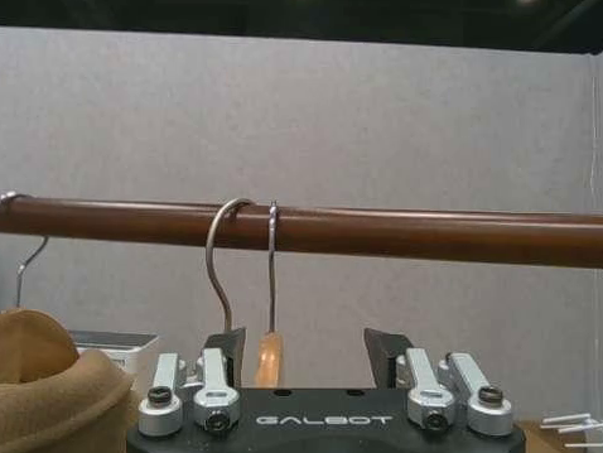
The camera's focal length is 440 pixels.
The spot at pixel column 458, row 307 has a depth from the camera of 81.0 centimeters.
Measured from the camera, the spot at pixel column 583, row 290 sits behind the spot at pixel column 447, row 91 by 26.4 centimeters.
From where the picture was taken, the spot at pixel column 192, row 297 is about 79.0 centimeters away.
